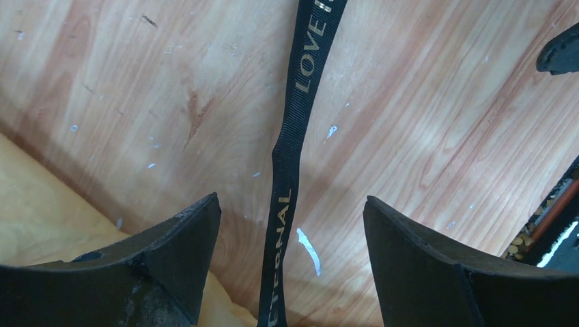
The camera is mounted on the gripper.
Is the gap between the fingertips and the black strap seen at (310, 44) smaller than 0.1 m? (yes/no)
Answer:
yes
